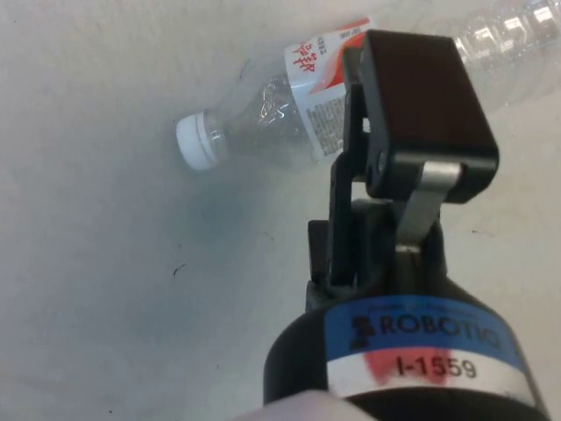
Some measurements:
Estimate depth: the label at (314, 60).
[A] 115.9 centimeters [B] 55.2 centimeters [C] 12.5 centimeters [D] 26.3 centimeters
D

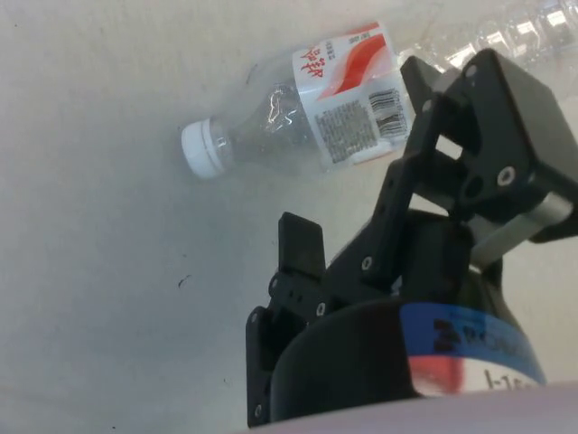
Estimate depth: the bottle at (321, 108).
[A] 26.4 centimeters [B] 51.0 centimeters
A

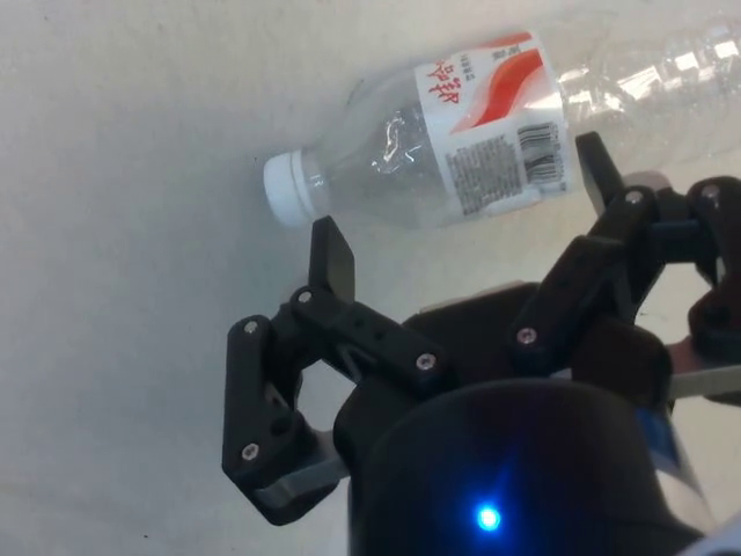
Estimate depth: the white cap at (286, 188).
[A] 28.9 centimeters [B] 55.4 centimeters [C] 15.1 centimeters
A

